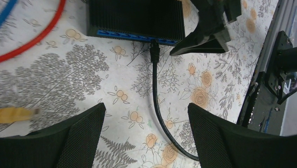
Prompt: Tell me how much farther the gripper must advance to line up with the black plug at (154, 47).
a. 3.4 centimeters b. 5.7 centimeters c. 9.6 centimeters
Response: c

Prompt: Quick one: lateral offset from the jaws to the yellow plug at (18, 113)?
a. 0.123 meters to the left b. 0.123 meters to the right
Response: a

